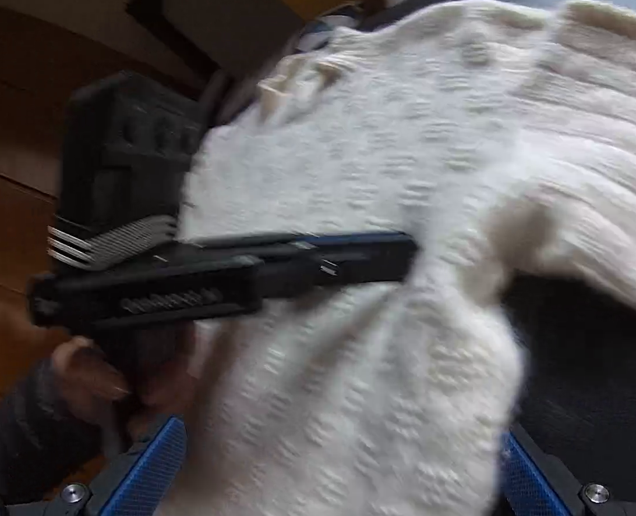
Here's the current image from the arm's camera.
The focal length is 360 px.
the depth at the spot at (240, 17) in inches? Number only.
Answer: 33.5
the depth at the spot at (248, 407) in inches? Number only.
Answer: 7.4
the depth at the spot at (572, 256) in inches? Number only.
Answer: 3.7
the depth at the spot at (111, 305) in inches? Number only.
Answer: 4.8
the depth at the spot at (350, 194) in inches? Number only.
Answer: 8.1
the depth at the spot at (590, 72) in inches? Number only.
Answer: 4.3
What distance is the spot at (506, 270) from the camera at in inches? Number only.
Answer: 4.6
